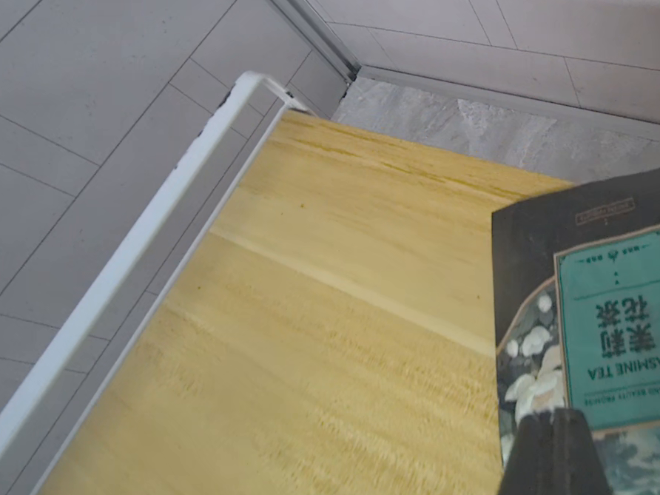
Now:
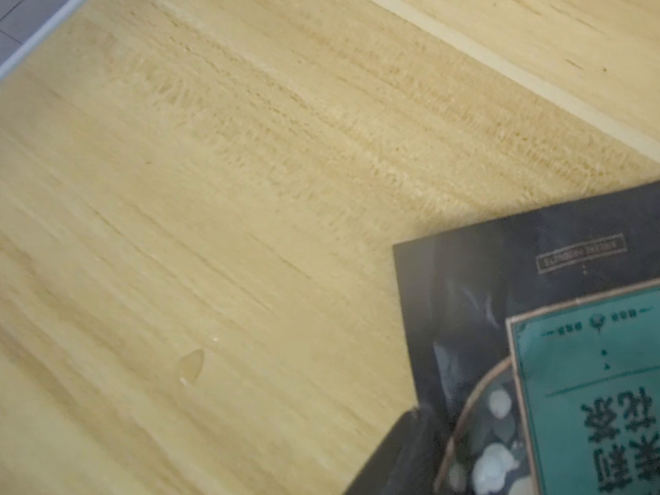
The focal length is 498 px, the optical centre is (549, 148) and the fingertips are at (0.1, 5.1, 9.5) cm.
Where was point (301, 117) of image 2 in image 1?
[273, 388]
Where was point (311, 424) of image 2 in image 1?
out of view
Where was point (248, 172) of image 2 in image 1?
[239, 442]
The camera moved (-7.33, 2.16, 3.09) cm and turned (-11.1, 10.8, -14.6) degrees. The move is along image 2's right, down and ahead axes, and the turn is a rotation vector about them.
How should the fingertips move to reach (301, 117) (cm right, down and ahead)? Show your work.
Same point in image 1: (273, 388)
Lens distortion: small
With the camera's turn undone = (273, 388) rotated by (11.1, -10.8, 14.6) degrees = (112, 211)
Parallax in x = 112 − 301 = -189 px
Pixels from centre = 112 − 549 = -437 px
Depth = (focal length × move right − pixels from centre × move ahead) ÷ parallax = (498 × (-7.33) − (-437) × 3.09) ÷ (-189) = (-3650.34 − (-1350.33)) ÷ (-189) = -2300.01 ÷ (-189) = 12.2 cm
Right of the camera = (x − centre x) × depth ÷ focal length = (301 − 549) × 12.2 ÷ 498 = -6.1 cm
Down from the camera = (y − centre y) × depth ÷ focal length = (117 − 148) × 12.2 ÷ 498 = -0.8 cm
From the fingertips = (right, down, depth) − fingertips = (-6.1, -0.8, 12.2) − (0.1, 5.1, 9.5) = (-6.2, -5.9, 2.7) cm
Would the fingertips close on that exact spot? no
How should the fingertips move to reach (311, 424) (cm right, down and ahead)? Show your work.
Same point in image 1: out of view, so can't triangulate
Estimated depth ≈ 9.8 cm
Right of the camera ≈ -4.7 cm
Down from the camera ≈ 5.1 cm
From the fingertips = (right, down, depth) − fingertips = (-4.7, 5.1, 9.8) − (0.1, 5.1, 9.5) = (-4.8, 0.0, 0.3) cm
Would the fingertips close on that exact spot? maybe
